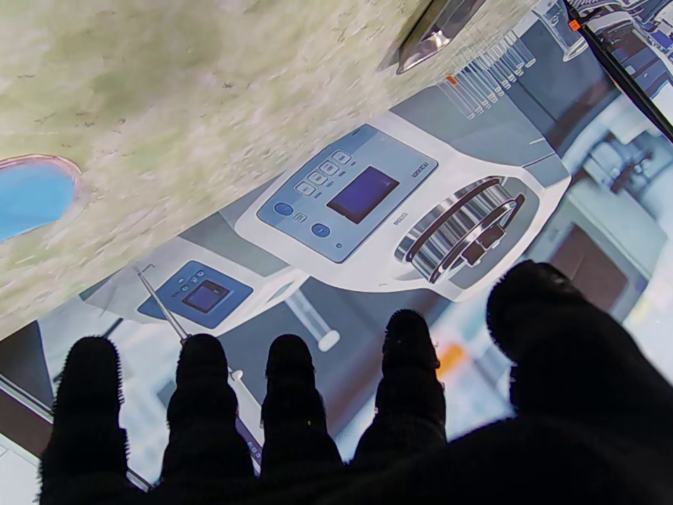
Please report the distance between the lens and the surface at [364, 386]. Roughly 57.8 cm.
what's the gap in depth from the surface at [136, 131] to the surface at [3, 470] Roughly 15.1 cm.
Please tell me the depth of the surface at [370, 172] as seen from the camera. Roughly 73.0 cm.
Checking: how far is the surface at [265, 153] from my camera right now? Roughly 47.4 cm.
